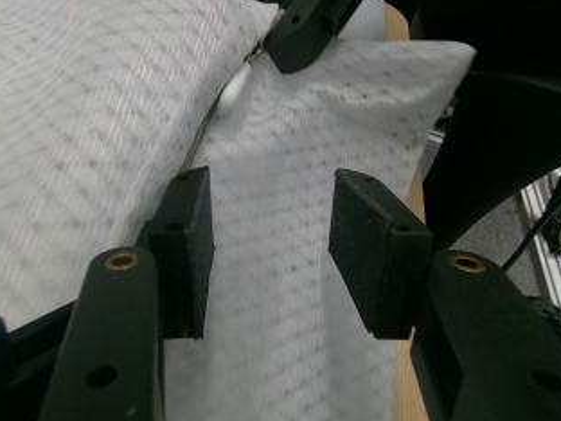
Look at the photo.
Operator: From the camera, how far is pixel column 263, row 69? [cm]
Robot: It's roughly 15.0 centimeters from the lens.
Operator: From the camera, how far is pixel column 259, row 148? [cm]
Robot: It's roughly 15.5 centimeters from the lens.
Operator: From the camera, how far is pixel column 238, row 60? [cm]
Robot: It's roughly 14.1 centimeters from the lens.
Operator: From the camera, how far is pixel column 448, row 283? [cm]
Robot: It's roughly 7.0 centimeters from the lens.
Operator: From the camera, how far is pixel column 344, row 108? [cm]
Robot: It's roughly 16.7 centimeters from the lens.
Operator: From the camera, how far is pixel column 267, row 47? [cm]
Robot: It's roughly 13.5 centimeters from the lens.
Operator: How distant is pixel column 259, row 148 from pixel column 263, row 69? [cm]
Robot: That's roughly 3.0 centimeters.
